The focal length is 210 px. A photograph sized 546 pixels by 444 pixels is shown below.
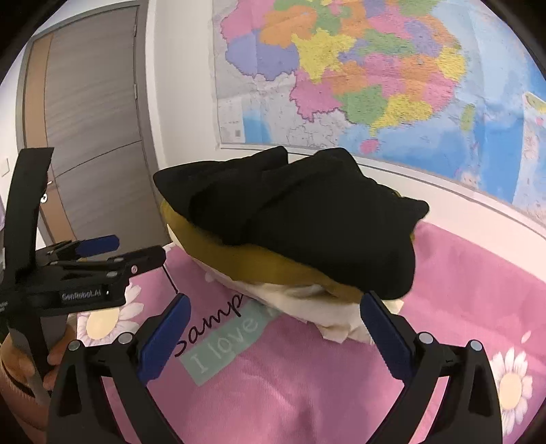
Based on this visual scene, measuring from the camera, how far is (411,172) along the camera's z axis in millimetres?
284

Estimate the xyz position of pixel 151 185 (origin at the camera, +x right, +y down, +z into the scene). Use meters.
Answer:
(-0.771, -0.313, 1.150)

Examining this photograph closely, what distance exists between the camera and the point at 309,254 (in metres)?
0.17

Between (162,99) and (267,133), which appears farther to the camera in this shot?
(162,99)

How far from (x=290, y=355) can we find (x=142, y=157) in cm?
129.9

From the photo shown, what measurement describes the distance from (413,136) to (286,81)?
0.29m

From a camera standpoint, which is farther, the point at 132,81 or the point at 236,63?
the point at 132,81

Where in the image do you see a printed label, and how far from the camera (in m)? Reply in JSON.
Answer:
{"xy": [225, 345], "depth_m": 0.225}

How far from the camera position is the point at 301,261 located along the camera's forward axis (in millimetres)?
184

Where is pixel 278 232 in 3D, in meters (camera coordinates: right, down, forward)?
(0.005, -0.002, 0.184)

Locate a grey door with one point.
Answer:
(89, 113)

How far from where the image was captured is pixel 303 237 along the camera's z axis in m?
0.17

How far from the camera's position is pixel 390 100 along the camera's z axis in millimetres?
250

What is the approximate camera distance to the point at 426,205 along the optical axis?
234 millimetres

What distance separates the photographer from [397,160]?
294mm

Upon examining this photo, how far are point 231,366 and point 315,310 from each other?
11.5 centimetres

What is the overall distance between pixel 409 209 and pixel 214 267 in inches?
9.45

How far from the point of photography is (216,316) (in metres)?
0.26

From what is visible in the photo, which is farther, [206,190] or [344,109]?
[344,109]
